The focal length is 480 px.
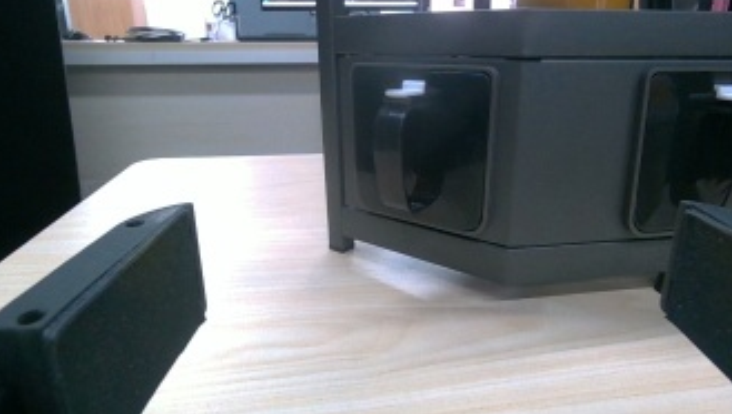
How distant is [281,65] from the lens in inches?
59.71

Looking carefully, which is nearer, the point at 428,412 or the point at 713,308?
the point at 713,308

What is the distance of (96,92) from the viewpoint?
1.46 metres

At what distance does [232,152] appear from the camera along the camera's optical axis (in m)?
1.59

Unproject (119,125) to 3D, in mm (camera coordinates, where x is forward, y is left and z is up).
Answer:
(1507, 764, 253)

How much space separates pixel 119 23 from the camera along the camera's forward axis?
10.932 feet

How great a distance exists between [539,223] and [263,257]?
16.8 cm

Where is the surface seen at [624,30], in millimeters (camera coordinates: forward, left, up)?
(195, -108, 74)

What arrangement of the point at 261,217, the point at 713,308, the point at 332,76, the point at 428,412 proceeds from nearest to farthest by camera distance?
1. the point at 713,308
2. the point at 428,412
3. the point at 332,76
4. the point at 261,217

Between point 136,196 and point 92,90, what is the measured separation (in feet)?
4.08

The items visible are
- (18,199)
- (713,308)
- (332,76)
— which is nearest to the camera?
(713,308)

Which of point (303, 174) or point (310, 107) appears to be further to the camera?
point (310, 107)

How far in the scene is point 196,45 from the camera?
1.45 m

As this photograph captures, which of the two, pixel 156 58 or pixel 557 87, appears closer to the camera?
pixel 557 87

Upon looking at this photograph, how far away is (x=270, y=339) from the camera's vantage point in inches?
8.69

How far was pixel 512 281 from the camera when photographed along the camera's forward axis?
0.750 ft

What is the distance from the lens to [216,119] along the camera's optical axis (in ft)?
5.08

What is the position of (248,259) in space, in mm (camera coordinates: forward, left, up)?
(302, 72, -32)

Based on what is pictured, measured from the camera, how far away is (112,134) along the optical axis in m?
1.51

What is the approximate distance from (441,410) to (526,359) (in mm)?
48

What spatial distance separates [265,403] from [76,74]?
5.157 ft

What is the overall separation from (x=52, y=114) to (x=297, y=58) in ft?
2.23

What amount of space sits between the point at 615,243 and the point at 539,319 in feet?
0.17
